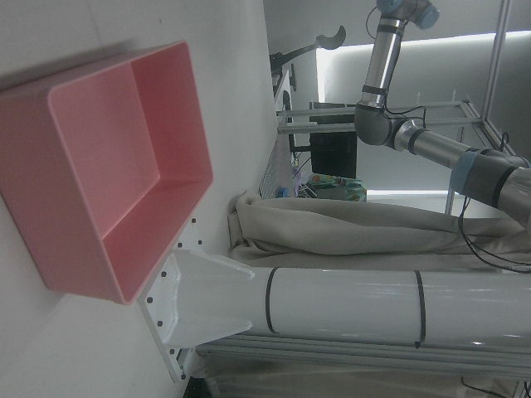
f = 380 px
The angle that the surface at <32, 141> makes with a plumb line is 5 deg.
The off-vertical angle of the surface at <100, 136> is 89 deg.
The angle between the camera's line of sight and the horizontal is 12 deg.
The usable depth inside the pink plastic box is 0.100 m.
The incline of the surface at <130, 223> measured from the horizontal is 88 deg.
